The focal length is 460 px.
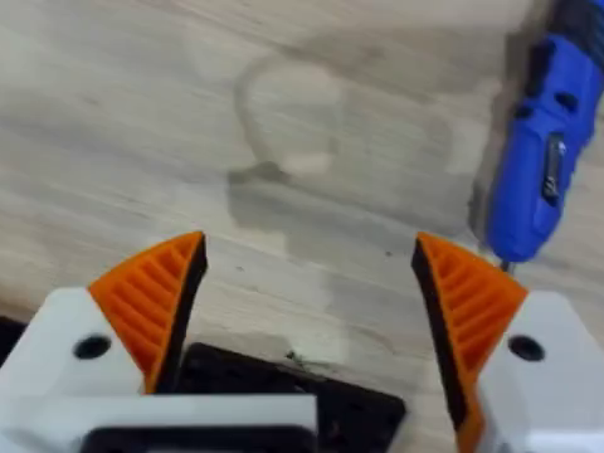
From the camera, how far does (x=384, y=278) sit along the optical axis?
35.6 centimetres

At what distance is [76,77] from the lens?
1.010 ft

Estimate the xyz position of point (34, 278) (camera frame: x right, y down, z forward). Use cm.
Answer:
(-21.0, 4.1, 36.0)

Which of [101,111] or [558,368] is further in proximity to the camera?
[101,111]

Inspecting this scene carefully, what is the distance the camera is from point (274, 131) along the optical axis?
0.318 m

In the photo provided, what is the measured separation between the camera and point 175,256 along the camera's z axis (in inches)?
6.39

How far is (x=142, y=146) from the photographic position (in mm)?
323

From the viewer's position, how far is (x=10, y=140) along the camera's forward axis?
32.3 cm

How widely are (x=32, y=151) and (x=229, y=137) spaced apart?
0.467ft

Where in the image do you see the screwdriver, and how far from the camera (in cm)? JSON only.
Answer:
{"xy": [550, 139], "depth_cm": 27.8}

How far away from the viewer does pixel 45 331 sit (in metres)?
0.121

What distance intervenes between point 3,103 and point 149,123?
102 millimetres

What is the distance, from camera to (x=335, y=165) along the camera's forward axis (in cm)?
32.5

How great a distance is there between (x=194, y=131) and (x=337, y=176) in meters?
0.106

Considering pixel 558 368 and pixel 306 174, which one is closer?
pixel 558 368

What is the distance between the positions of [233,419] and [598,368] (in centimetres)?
8.8

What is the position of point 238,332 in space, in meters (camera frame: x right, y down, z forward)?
(-0.052, 0.086, 0.374)

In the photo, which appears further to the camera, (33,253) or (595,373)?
(33,253)
